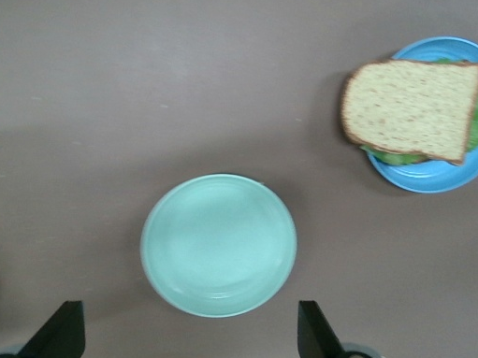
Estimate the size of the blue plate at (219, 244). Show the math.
Physical size ≈ 20.4 cm
Edges: (141, 245), (296, 245)
Apparent size = 296 − 141 = 155 px
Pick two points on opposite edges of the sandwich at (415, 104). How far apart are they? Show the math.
Physical size ≈ 13.0 cm
Edges: (415, 61), (415, 163)
Apparent size = 163 − 61 = 102 px
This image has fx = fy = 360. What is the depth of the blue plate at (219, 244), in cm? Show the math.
Depth = focal length × physical size / apparent size = 360 × 20.4 / 155 = 47.4 cm
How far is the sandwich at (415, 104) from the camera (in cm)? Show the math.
Depth = focal length × physical size / apparent size = 360 × 13.0 / 102 = 45.9 cm
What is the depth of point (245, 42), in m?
0.451
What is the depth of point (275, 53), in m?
0.457
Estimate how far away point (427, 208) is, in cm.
51.3
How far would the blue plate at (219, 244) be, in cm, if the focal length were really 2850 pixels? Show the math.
Depth = focal length × physical size / apparent size = 2850 × 20.4 / 155 = 375.1 cm
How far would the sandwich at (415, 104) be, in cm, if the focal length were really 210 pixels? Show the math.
Depth = focal length × physical size / apparent size = 210 × 13.0 / 102 = 26.8 cm
